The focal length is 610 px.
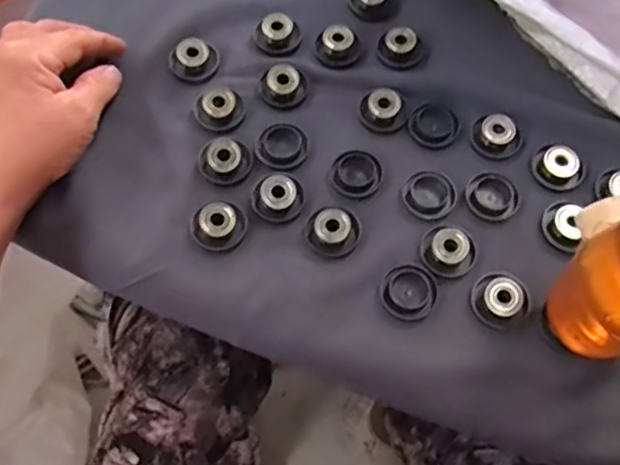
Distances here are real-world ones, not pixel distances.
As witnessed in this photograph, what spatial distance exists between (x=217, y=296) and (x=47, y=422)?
38.4 centimetres

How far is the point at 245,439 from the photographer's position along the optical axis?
45.6 cm

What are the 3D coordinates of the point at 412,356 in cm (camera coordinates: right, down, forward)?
(5.8, 7.0, 34.4)

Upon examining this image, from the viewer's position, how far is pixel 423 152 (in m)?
0.404

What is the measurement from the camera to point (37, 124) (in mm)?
351

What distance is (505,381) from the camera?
0.333m

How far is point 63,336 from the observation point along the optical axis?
1.938ft

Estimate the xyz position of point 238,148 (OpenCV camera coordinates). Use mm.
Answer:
(-45, -53, 391)

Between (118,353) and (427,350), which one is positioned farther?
(118,353)

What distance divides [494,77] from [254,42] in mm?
172

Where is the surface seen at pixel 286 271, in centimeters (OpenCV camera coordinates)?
(-1.4, 2.3, 36.8)

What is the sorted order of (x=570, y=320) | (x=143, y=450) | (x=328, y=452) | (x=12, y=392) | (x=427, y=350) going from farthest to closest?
(x=328, y=452) > (x=12, y=392) > (x=143, y=450) > (x=427, y=350) > (x=570, y=320)

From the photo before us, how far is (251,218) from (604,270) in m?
0.202

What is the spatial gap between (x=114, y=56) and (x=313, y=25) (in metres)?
0.140

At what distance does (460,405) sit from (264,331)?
4.66 inches

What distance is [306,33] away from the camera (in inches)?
17.22

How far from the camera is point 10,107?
35.1 centimetres

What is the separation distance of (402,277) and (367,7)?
0.214 metres

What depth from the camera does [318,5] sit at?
44.8 cm

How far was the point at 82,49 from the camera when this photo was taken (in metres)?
0.391

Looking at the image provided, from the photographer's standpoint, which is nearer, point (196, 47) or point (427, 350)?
point (427, 350)

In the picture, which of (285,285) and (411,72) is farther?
(411,72)

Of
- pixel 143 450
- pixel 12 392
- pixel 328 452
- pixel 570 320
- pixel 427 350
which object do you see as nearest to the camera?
pixel 570 320
